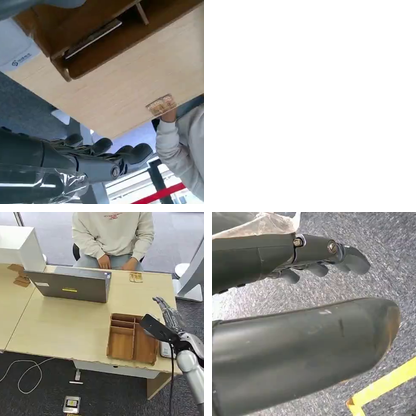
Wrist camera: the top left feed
depth at the surface at [163, 40] - 362 mm
the surface at [119, 105] range from camera - 510 mm
depth to the tray located at [61, 68] - 197 mm
the thin card located at [93, 38] camera depth - 176 mm
